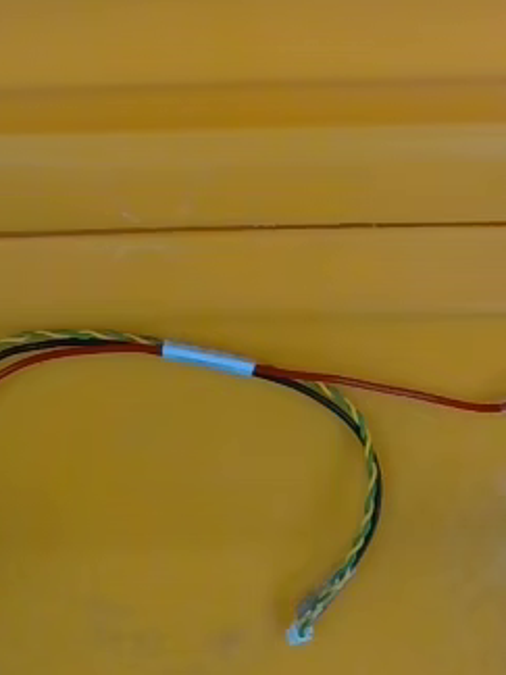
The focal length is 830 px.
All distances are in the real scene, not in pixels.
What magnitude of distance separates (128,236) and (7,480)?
0.360 feet

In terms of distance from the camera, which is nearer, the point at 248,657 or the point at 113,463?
the point at 113,463

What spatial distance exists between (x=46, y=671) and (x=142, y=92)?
0.167 meters

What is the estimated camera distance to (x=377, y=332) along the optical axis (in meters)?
0.209

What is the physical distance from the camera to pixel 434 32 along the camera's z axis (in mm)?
189

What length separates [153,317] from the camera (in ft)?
0.454

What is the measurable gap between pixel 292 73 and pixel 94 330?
7.5 centimetres

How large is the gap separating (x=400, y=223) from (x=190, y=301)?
0.117 feet

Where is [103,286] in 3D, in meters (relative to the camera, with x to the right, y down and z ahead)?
(-0.025, -0.008, 0.136)

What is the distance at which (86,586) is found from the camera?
0.746ft

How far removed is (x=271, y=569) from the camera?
0.228 m

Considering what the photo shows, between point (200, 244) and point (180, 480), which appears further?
point (180, 480)

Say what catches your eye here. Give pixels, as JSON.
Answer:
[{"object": "cable", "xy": [209, 361]}]

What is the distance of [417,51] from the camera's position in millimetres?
190

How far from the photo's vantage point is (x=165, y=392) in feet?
0.693

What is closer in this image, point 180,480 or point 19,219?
point 19,219

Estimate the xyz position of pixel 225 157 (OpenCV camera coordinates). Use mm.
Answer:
(-4, -27, 131)

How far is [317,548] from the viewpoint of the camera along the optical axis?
0.226 m
